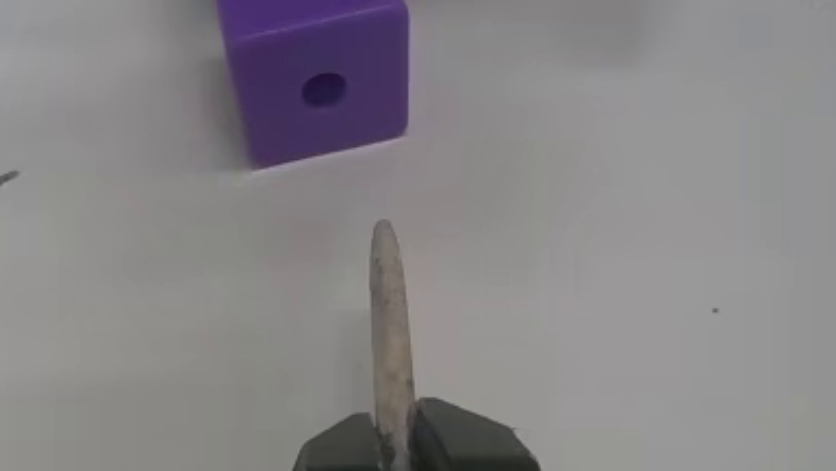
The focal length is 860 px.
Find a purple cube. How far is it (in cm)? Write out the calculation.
Pixel: (313, 14)
Edge pixels: (226, 51), (406, 11)
Size in pixels = √((406 − 226)² + (51 − 11)²) = 184 px
Real size ≈ 2.8 cm
Depth = focal length × real size / size in pixels = 860 × 2.8 / 184 = 13.1 cm
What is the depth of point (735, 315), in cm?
13.0
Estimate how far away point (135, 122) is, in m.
0.16
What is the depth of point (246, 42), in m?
0.13
